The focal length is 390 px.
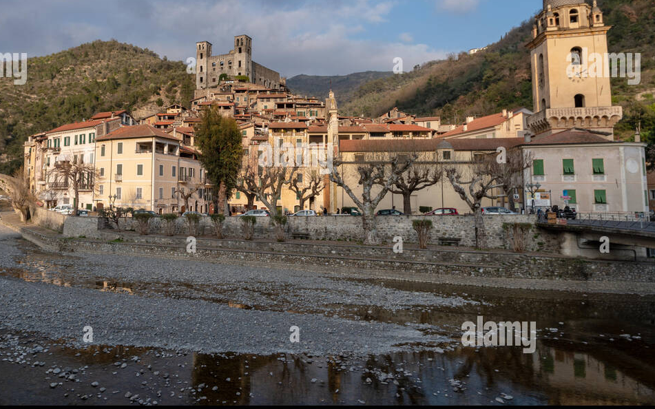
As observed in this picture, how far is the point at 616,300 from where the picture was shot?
20.4 m

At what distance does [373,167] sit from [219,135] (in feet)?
49.9

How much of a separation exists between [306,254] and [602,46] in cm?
3731

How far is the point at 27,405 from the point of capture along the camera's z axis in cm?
720

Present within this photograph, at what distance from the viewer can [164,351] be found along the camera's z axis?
35.5ft

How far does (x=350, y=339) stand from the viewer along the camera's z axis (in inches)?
500

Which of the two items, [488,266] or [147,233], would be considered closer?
[488,266]

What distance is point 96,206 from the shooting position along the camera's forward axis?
42954mm

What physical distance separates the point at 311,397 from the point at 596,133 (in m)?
40.2

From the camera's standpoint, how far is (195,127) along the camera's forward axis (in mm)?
42002

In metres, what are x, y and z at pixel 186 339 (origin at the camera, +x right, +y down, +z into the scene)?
(-4.39, 4.17, 11.87)

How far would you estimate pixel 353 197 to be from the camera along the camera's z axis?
87.2 ft

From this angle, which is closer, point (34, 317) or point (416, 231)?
point (34, 317)

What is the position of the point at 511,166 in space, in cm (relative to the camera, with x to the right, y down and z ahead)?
(1504, -323, 3343)

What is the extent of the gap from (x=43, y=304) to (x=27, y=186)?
1815 inches

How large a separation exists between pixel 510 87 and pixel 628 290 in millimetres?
66799

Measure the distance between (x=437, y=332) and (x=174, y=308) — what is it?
33.0ft

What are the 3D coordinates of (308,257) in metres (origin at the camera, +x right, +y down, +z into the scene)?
(-1.34, 3.39, 25.09)

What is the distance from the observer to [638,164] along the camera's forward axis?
3197cm
